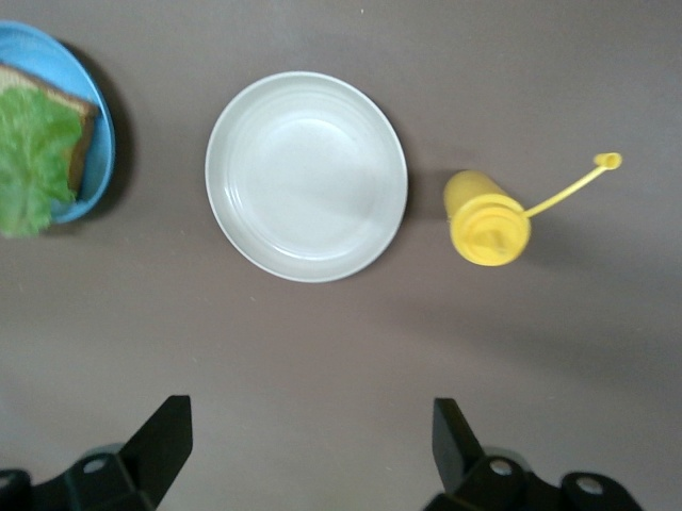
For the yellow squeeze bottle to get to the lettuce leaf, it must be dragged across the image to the left.
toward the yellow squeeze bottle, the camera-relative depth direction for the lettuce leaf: closer
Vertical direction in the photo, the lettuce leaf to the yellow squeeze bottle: down.
